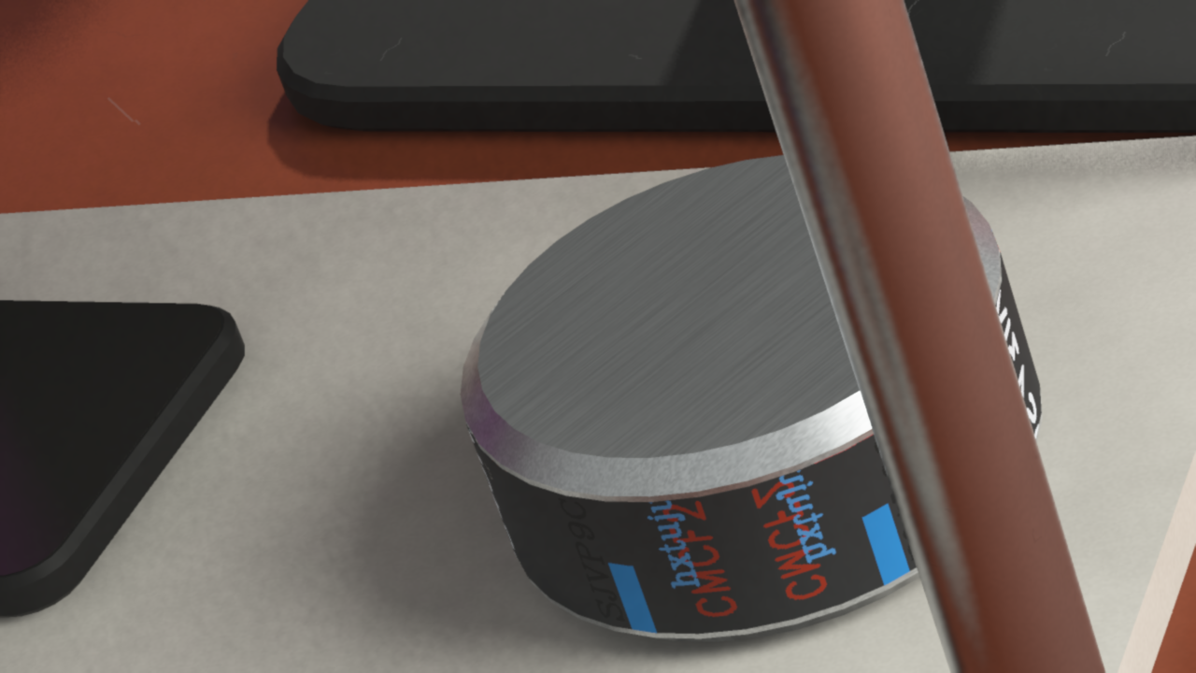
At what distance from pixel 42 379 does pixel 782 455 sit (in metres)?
0.174

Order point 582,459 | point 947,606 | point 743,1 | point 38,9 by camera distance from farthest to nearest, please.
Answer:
point 38,9 → point 582,459 → point 947,606 → point 743,1

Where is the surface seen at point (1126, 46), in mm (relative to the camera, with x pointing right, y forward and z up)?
(90, 859, 49)

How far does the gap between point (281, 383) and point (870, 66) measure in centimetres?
24.5

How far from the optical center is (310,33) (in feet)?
3.105

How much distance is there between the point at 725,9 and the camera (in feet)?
2.981

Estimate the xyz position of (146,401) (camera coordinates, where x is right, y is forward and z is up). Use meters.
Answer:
(-0.075, 0.841, -0.011)

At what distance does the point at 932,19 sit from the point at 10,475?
0.181 m

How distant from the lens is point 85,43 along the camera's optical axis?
991 mm

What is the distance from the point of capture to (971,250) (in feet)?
2.120

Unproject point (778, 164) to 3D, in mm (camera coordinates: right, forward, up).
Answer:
(28, 793, 27)

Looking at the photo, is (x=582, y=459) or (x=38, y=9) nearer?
(x=582, y=459)

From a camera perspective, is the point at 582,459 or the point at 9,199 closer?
the point at 582,459

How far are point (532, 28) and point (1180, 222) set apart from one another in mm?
159

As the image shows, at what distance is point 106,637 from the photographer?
803 millimetres

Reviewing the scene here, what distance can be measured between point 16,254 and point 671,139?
120 millimetres

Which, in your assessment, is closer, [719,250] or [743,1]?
[743,1]

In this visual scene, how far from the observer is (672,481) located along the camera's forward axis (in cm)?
73.5

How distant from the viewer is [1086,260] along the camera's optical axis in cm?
81.0

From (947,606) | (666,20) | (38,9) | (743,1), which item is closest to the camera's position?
(743,1)

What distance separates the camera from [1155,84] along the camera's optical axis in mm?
847

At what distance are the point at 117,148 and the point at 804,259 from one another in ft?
0.729

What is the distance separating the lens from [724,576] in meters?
0.742
